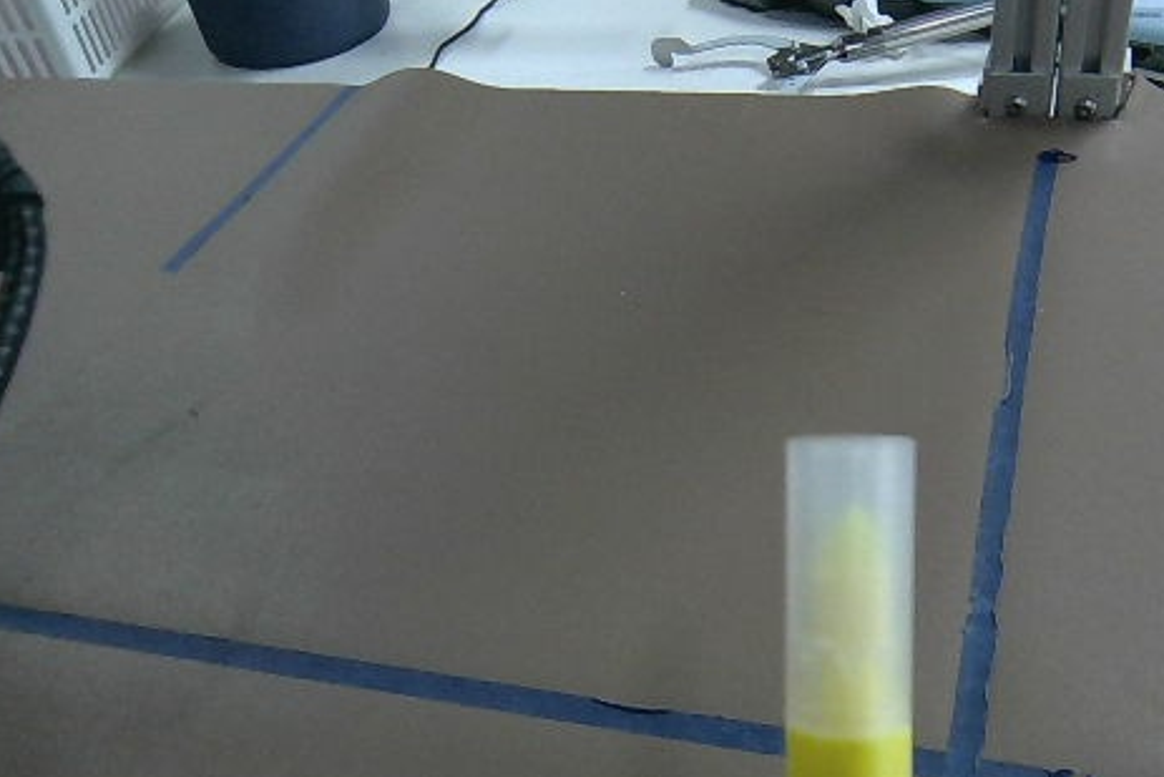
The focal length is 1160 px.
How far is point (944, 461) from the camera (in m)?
0.414
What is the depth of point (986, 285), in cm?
48.5
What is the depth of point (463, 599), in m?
0.389
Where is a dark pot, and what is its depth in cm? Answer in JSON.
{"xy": [270, 6], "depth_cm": 93.1}
